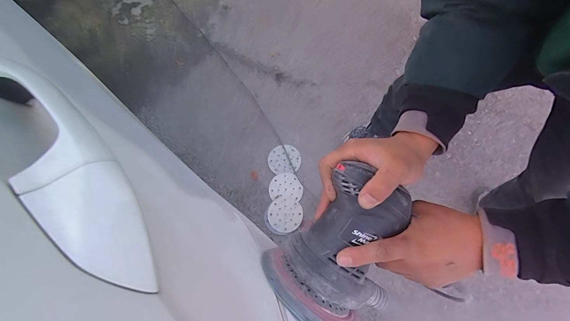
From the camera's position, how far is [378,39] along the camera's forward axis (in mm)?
1317

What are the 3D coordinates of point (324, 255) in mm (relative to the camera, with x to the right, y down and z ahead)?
(44, 106, 278)

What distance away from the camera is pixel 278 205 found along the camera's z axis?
41.49 inches

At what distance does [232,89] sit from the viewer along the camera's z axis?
1.243 meters

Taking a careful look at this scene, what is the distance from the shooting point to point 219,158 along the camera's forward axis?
3.772 ft

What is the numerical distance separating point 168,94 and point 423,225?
130.4 cm

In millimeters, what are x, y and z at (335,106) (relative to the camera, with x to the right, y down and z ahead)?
(243, -258, 1203)

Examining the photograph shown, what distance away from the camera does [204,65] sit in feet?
4.245

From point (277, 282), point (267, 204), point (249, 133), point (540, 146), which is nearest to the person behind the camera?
point (277, 282)

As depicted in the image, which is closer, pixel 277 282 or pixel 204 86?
pixel 277 282

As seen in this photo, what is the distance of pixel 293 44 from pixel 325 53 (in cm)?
17.5

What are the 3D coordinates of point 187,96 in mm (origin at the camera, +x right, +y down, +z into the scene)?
(-490, -318, 1260)

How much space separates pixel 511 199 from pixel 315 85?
868mm

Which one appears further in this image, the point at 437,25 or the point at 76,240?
the point at 437,25

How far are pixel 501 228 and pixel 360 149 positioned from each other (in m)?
0.167

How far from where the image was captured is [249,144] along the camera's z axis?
3.808ft

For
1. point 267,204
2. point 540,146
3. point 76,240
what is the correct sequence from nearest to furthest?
point 76,240 → point 540,146 → point 267,204

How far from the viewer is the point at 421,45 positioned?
33.7 centimetres

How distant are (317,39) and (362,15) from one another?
30.6 centimetres

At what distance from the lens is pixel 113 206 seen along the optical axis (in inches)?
6.08

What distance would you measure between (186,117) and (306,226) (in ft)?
2.502

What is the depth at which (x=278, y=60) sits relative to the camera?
4.183ft
